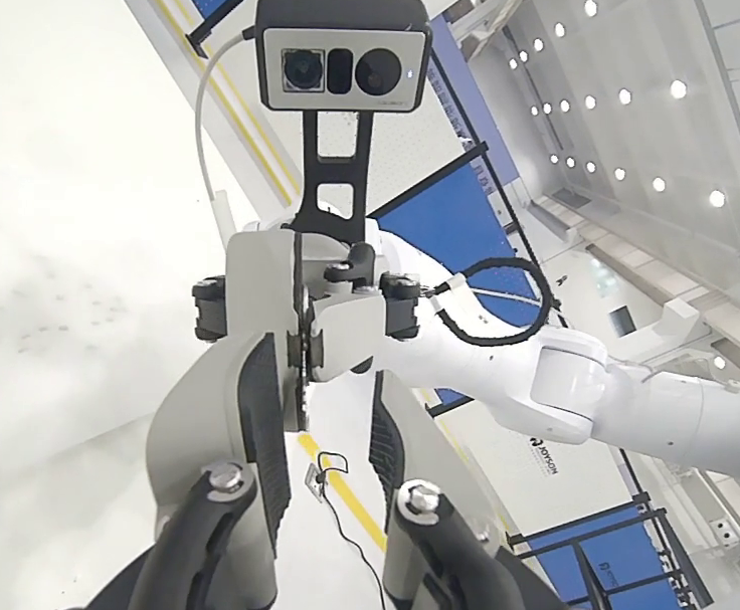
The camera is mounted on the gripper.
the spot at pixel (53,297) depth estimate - 31 cm.
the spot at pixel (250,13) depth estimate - 289 cm.
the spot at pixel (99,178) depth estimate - 42 cm.
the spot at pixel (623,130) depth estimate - 606 cm.
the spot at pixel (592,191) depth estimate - 695 cm.
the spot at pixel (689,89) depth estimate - 492 cm.
